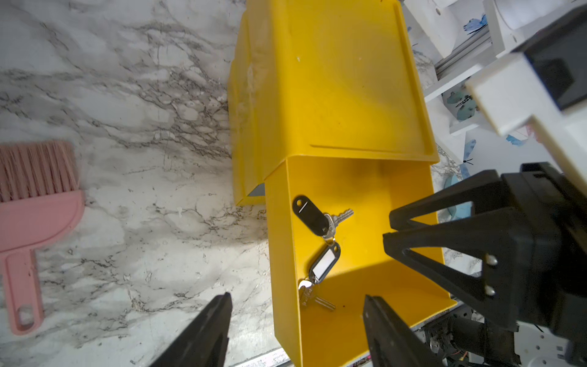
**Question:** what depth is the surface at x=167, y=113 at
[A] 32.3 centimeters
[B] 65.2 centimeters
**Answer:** A

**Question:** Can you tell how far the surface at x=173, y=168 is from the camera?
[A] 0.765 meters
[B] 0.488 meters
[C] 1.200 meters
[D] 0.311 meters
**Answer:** D

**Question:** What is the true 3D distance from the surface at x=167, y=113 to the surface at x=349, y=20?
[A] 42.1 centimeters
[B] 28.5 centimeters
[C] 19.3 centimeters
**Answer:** B

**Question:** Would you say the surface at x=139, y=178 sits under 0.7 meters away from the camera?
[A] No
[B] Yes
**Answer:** B

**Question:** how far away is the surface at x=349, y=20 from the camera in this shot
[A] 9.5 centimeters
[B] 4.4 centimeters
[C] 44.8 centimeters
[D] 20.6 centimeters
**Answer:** D

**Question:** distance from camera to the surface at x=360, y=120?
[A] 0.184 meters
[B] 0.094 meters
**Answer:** A

